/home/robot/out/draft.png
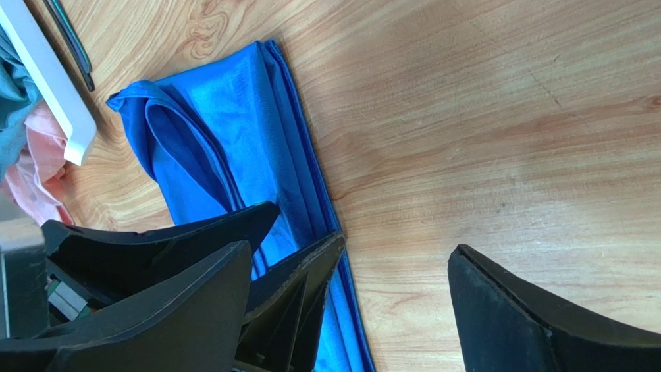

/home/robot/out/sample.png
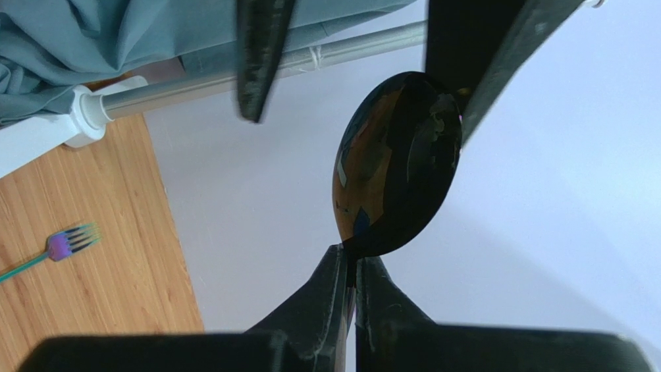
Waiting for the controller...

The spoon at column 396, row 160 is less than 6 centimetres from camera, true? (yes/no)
no

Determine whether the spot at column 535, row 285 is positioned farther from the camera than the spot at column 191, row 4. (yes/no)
yes

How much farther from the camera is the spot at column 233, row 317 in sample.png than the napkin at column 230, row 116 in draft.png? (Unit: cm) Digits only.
45.6

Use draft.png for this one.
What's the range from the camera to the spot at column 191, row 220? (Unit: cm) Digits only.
32.4

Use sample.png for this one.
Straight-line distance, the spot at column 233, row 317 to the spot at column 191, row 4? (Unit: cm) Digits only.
48.2

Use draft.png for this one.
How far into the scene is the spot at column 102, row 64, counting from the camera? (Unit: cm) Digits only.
35.3

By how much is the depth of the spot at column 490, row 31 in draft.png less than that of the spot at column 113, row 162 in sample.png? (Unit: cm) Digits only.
37.4

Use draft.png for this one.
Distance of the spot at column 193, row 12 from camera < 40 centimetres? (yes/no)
yes

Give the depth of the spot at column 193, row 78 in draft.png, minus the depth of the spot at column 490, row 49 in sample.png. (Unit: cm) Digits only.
15.8

